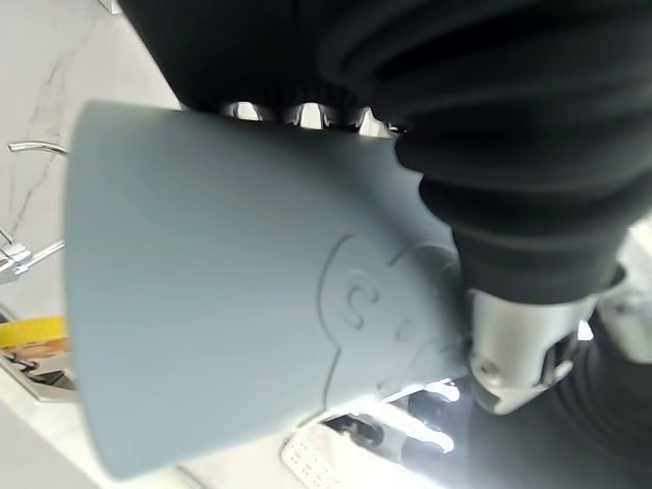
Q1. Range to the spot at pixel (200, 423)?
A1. 6.8 centimeters.

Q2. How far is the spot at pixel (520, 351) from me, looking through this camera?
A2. 7.9 centimeters.

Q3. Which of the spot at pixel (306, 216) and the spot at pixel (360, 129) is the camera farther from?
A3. The spot at pixel (360, 129).

